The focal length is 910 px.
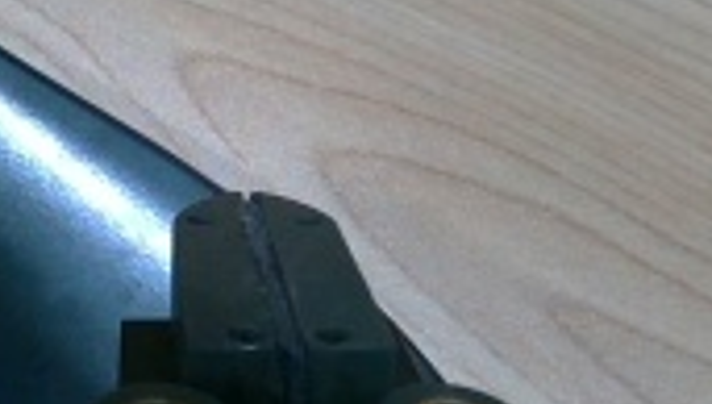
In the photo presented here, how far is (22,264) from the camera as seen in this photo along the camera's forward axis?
0.373ft

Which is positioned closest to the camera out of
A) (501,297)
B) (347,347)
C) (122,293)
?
(347,347)

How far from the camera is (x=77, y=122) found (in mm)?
126

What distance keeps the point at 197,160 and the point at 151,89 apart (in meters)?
0.01

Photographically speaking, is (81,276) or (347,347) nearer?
(347,347)

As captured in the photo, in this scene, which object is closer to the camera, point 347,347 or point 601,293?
point 347,347

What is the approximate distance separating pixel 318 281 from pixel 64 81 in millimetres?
85

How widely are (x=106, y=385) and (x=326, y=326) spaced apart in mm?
47

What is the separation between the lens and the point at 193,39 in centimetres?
15.0

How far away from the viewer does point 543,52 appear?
152 millimetres

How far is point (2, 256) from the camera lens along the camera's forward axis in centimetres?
11.8

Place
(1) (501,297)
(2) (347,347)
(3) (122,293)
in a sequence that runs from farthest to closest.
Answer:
(1) (501,297), (3) (122,293), (2) (347,347)

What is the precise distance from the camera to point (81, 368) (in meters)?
0.11

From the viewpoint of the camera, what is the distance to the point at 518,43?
6.01 inches

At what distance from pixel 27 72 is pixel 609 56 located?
91mm

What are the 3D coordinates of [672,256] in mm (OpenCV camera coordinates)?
(43, 8, 139)

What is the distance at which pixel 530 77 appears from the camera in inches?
5.90

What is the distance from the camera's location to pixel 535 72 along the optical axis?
150mm

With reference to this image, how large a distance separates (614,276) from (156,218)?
2.56 inches

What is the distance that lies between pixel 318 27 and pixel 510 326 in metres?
0.06

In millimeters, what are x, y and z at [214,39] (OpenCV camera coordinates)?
(-24, -27, 150)

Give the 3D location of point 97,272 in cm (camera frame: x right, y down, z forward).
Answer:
(-3.3, 0.9, 11.1)
